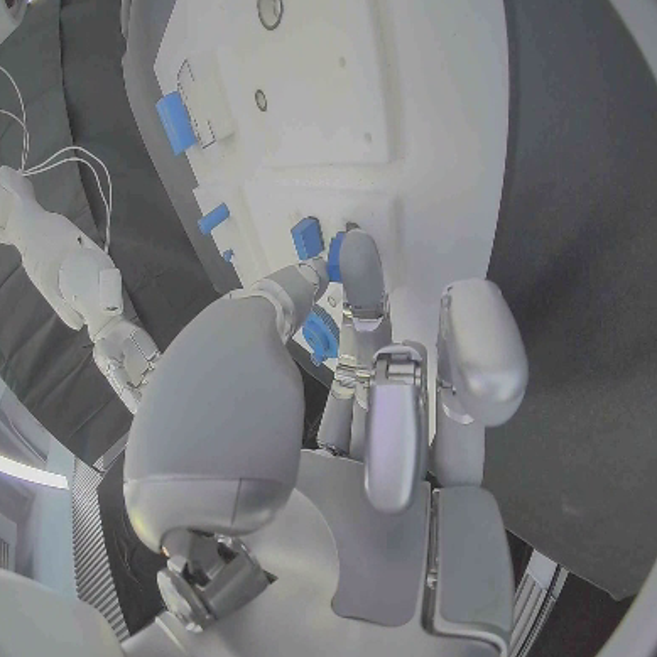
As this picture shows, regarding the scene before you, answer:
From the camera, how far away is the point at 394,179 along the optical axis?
0.105 metres

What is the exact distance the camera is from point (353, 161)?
0.107 m

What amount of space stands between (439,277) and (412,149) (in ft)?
0.185

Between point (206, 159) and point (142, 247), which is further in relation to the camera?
point (142, 247)

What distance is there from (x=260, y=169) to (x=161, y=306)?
4.079ft

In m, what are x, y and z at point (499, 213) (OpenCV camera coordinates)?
(0.075, -0.039, 0.080)

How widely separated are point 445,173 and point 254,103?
0.431 ft

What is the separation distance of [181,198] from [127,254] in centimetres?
75.4

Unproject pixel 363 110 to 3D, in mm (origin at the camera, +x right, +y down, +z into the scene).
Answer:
(18, -79, 86)

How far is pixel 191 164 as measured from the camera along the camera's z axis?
10.98 inches

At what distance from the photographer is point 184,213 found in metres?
0.472

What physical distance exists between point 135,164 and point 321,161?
1.143 metres

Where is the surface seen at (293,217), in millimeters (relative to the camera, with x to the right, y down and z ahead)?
(-28, -73, 176)

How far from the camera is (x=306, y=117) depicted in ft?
0.353

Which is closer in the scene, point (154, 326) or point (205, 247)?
point (205, 247)

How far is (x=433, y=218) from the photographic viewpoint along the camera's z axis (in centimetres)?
10.3

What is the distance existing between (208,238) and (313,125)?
413mm

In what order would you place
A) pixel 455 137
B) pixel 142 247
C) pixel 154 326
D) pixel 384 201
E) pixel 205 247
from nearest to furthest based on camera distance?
pixel 455 137 → pixel 384 201 → pixel 205 247 → pixel 142 247 → pixel 154 326

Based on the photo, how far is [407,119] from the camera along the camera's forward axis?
0.082m

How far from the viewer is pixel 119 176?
658 mm

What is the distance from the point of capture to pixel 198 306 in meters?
1.202

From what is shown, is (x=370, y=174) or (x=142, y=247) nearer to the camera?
(x=370, y=174)

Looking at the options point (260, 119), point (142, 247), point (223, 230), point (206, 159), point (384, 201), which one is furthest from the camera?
point (142, 247)
